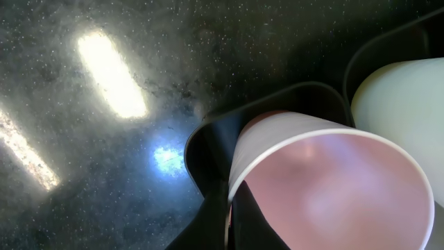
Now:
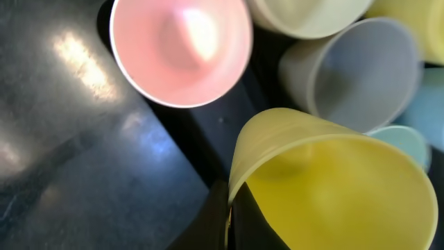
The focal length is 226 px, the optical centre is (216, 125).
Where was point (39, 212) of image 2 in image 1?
out of view
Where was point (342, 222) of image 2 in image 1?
out of view
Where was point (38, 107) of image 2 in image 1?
[84, 200]
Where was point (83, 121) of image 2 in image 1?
[133, 220]
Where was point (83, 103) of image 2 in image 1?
[137, 201]
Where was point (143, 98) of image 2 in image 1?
hidden
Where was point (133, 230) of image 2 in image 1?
out of view
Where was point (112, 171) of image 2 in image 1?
out of view
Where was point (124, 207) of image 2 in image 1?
out of view
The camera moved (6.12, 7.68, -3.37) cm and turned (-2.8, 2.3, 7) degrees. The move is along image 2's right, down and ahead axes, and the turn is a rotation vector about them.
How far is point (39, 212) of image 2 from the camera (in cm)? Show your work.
In image 1: out of view, so can't triangulate
Depth by eye: about 23.1 cm
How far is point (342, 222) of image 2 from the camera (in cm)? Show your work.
In image 1: out of view, so can't triangulate
Depth by eye: about 11.6 cm
